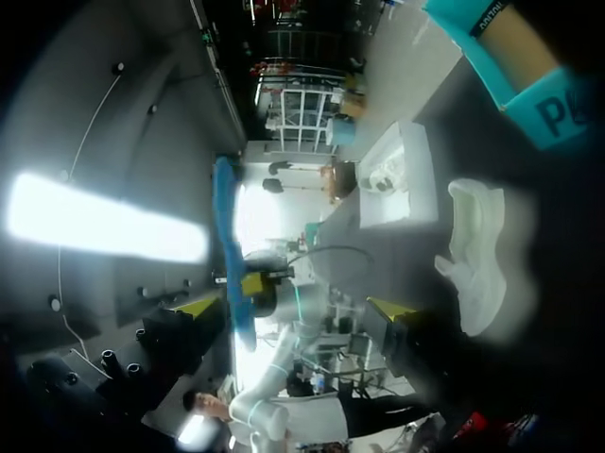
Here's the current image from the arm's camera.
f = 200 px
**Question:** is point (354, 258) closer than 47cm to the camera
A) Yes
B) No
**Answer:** B

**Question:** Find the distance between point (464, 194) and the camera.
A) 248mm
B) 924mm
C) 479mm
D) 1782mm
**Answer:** A

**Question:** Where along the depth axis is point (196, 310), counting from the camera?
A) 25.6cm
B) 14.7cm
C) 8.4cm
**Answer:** C

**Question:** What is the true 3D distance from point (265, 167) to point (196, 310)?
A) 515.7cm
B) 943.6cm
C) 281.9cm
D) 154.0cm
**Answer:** A

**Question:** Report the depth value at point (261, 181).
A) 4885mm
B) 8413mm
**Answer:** A

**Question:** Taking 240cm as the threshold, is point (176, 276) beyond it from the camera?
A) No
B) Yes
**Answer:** B

